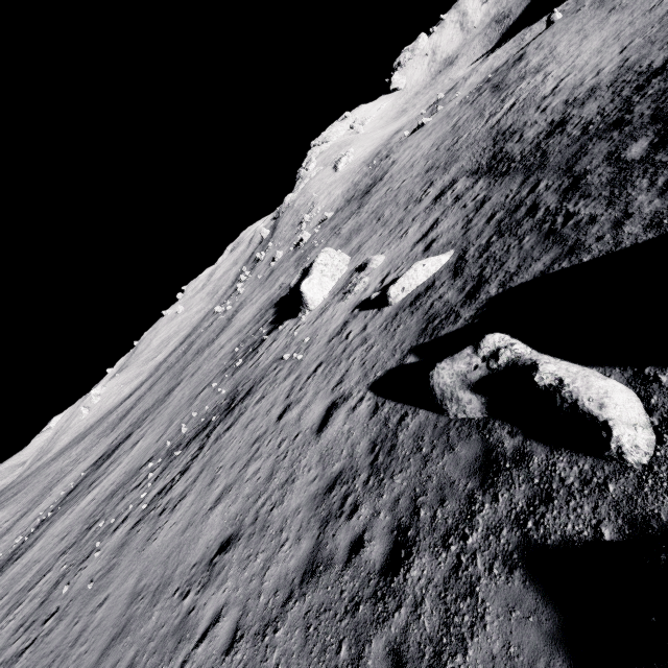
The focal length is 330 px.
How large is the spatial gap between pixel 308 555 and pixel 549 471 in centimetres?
507

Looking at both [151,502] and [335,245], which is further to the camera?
[335,245]

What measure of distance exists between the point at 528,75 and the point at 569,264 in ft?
106

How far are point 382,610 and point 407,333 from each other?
761 cm

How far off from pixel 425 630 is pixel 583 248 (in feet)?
27.3

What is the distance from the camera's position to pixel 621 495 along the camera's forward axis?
4023 mm

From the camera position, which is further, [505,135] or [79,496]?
[79,496]

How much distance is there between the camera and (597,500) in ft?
13.6

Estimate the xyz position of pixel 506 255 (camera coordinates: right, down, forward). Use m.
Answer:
(5.33, -2.43, 10.31)

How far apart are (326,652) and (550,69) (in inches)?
1443

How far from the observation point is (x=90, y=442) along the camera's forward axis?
167ft

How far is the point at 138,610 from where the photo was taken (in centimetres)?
998

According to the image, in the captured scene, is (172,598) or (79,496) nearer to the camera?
(172,598)

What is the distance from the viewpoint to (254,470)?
11500 mm

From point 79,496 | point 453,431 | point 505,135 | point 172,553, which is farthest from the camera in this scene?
point 79,496

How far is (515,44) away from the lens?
57562 mm

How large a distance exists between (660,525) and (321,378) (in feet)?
34.4

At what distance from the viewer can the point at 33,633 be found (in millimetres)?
13688

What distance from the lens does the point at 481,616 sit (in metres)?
4.17

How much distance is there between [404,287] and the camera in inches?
534

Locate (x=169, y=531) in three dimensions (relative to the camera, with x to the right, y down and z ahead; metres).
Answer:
(-6.09, 7.32, 12.37)

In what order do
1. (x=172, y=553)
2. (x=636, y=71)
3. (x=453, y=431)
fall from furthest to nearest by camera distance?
(x=636, y=71), (x=172, y=553), (x=453, y=431)

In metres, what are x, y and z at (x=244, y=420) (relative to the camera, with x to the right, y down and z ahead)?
(-4.16, 4.02, 15.58)
